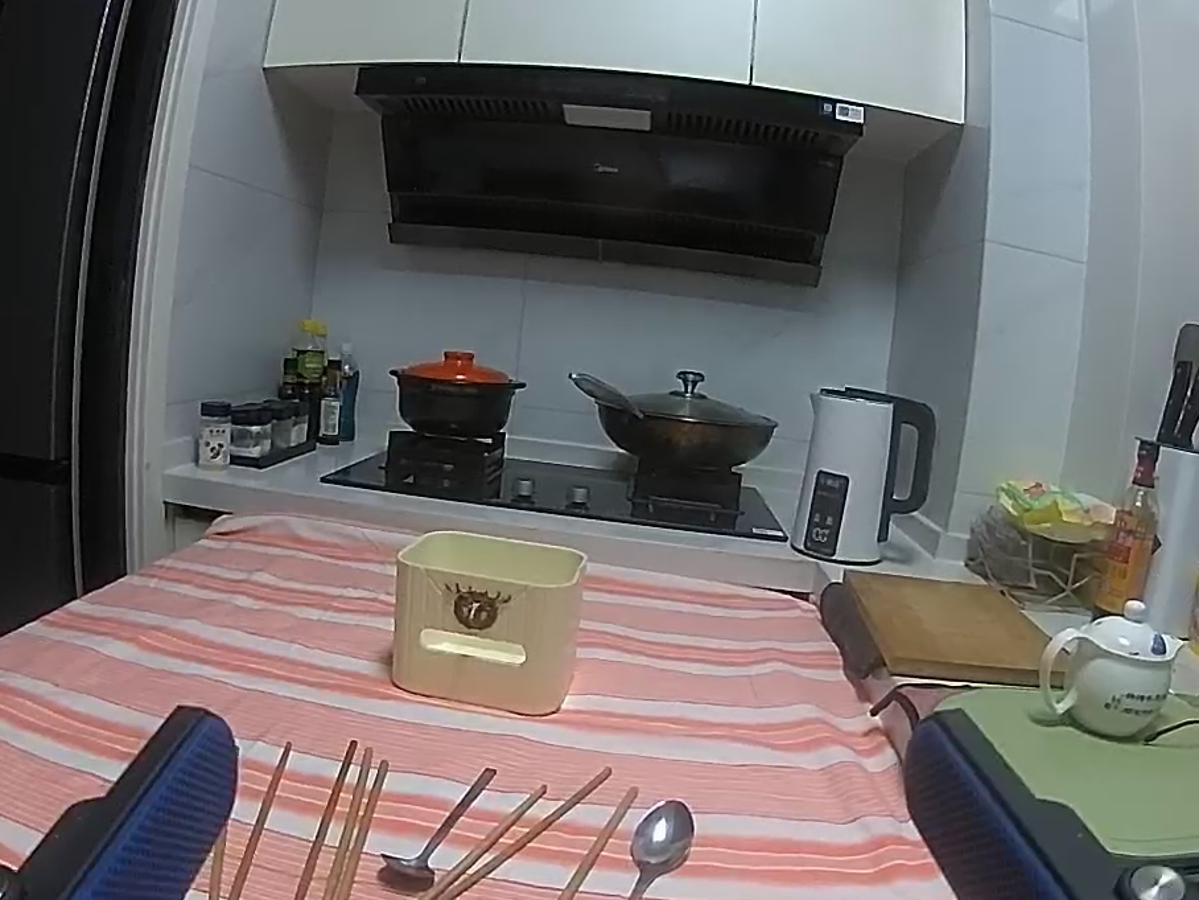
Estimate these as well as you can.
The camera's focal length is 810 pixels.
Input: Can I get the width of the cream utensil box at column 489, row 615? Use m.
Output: Roughly 0.165 m.
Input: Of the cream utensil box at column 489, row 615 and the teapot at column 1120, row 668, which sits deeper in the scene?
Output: The cream utensil box.
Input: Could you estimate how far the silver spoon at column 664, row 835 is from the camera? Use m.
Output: Roughly 0.514 m.
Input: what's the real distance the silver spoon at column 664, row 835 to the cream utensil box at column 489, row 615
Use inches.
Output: Roughly 10.4 in.
